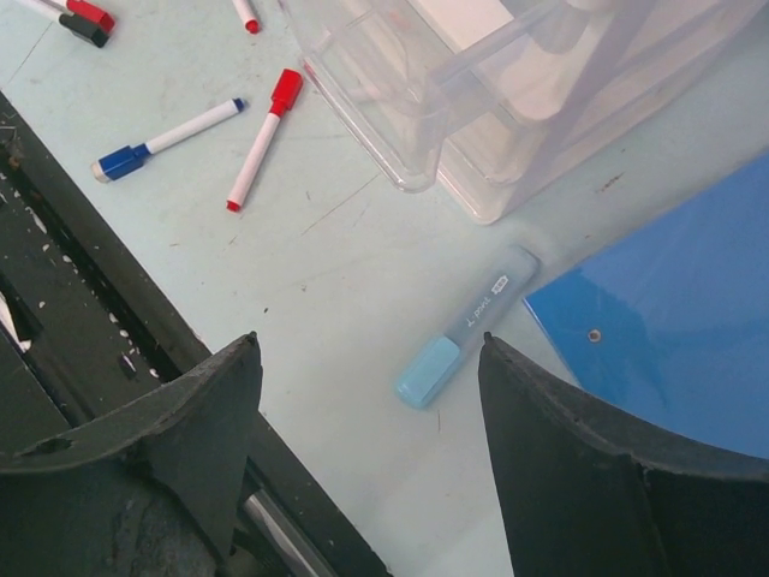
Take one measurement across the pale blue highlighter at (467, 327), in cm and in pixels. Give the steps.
Real size ≈ 12.0 cm
Opposite edges: (406, 403), (529, 252)
Size in pixels = √((529 − 406)² + (403 − 252)²) = 195 px
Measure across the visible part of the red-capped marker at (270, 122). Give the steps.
Real size ≈ 10.5 cm
Opposite edges: (228, 208), (296, 71)
Size in pixels = √((296 − 228)² + (208 − 71)²) = 153 px
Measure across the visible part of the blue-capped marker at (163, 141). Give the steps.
Real size ≈ 11.1 cm
Opposite edges: (95, 176), (243, 102)
Size in pixels = √((243 − 95)² + (176 − 102)²) = 165 px
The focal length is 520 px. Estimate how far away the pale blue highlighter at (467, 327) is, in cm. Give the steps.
Depth = focal length × real size / size in pixels = 520 × 12.0 / 195 = 32.0 cm
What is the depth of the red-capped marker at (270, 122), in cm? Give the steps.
Depth = focal length × real size / size in pixels = 520 × 10.5 / 153 = 35.7 cm
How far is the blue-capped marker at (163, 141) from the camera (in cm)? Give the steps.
Depth = focal length × real size / size in pixels = 520 × 11.1 / 165 = 35.0 cm
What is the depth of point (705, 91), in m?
0.346
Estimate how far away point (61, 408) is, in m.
0.323
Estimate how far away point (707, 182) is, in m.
0.334
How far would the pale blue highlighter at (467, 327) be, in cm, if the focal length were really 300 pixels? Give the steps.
Depth = focal length × real size / size in pixels = 300 × 12.0 / 195 = 18.5 cm
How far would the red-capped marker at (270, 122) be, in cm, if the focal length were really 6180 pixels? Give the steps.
Depth = focal length × real size / size in pixels = 6180 × 10.5 / 153 = 424.1 cm
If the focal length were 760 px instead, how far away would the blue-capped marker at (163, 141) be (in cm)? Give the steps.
Depth = focal length × real size / size in pixels = 760 × 11.1 / 165 = 51.1 cm
